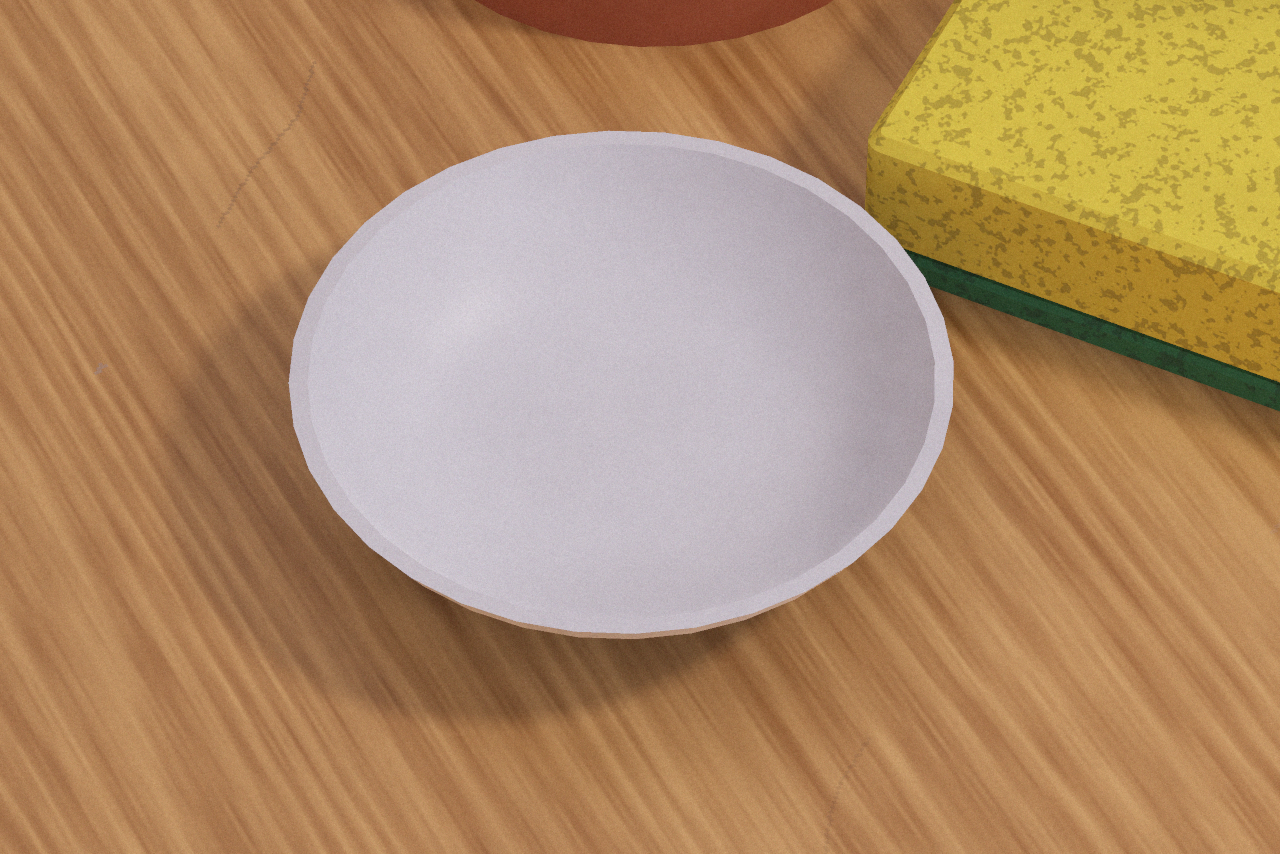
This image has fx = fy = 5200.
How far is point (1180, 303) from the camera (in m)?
0.852
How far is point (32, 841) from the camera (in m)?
0.805
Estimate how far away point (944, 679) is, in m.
0.825
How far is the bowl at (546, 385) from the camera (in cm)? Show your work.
Physical size ≈ 10.6 cm
Edge pixels: (289, 385), (952, 385)
Size in the image = 952 − 289 = 663 px
Depth = focal length × physical size ÷ size in the image = 5200 × 10.6 ÷ 663 = 83.1 cm
